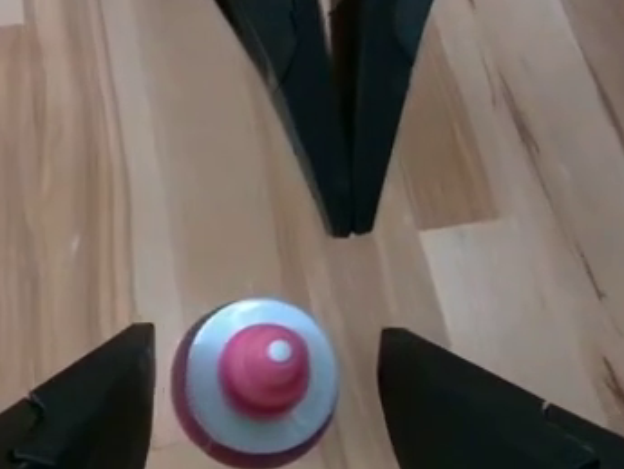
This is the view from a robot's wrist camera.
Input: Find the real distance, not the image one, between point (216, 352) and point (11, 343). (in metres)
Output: 0.119m
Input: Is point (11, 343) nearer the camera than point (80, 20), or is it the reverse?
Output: point (11, 343)
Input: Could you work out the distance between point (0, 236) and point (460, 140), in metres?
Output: 0.174m
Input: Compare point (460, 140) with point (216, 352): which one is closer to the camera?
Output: point (216, 352)
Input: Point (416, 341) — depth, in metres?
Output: 0.102m
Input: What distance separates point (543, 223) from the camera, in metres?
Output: 0.229m
